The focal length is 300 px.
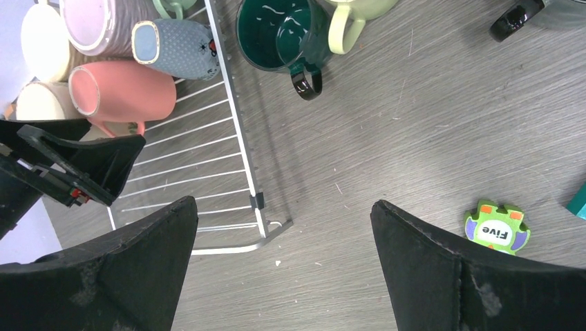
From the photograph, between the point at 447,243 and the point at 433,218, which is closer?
the point at 447,243

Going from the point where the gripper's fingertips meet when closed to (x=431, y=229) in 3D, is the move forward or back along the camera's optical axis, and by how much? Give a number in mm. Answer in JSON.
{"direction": "back", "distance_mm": 49}

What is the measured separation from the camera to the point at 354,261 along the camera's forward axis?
1.286 ft

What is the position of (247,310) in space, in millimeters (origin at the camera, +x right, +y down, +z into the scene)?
(-70, 234, 491)

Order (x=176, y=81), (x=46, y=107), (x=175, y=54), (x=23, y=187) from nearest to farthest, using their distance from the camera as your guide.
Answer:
(x=23, y=187) → (x=175, y=54) → (x=46, y=107) → (x=176, y=81)

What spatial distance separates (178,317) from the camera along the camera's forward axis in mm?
573

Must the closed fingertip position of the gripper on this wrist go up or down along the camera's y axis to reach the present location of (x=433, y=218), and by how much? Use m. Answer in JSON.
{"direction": "down", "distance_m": 0.039}

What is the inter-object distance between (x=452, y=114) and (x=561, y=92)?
0.09 m

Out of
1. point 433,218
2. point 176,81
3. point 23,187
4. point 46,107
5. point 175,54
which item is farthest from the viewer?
point 176,81

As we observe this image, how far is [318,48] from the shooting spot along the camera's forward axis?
0.31 metres

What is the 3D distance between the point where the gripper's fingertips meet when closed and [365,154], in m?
0.23

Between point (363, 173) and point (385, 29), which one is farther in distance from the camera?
point (363, 173)

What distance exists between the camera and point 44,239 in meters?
0.76

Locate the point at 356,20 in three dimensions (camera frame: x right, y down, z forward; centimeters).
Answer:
(7.0, -15.4, 30.7)

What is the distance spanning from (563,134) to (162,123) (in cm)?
52.0

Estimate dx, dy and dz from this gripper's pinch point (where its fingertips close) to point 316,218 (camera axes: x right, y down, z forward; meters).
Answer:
(0.039, 0.050, 0.257)

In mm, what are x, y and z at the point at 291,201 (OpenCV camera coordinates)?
(3, 44, 418)

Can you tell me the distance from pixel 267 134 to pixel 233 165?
0.08 metres

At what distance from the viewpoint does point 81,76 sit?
33.9 cm

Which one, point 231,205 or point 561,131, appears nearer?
point 561,131

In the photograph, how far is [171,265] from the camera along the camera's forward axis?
4.54 inches

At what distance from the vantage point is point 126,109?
36.8 centimetres

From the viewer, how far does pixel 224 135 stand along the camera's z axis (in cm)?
44.8

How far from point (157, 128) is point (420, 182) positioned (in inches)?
16.51

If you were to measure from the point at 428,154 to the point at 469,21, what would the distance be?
0.14m

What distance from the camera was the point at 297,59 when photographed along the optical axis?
0.29 metres

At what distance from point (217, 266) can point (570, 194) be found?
46.9 centimetres
